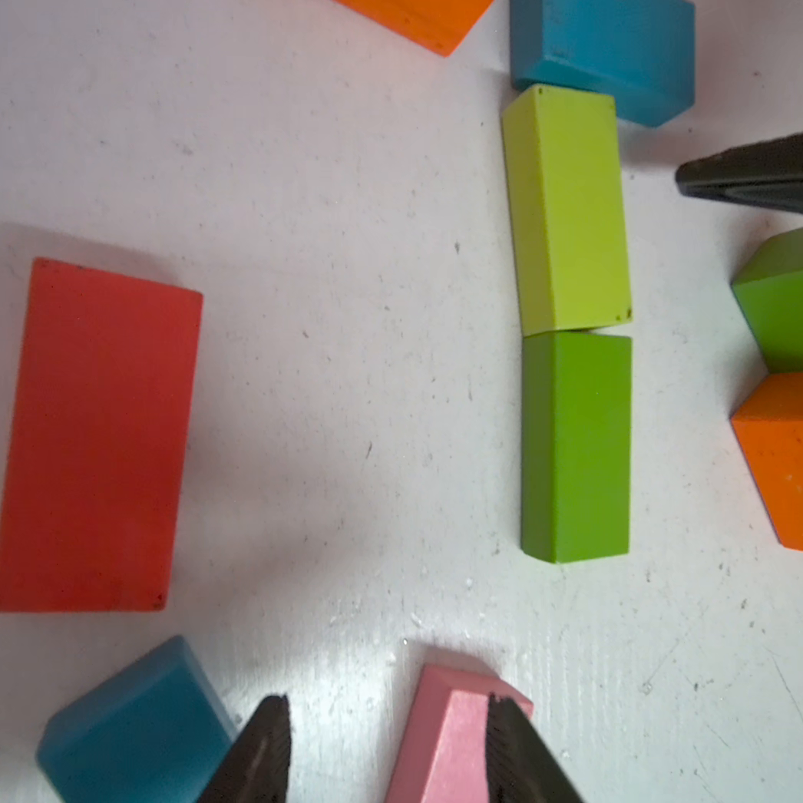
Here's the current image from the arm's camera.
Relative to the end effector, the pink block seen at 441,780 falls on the right.
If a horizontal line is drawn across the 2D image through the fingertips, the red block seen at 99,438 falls above it.
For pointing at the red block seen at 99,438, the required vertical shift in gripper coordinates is up.
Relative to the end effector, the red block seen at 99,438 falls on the left.
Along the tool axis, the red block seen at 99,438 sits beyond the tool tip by 25mm.
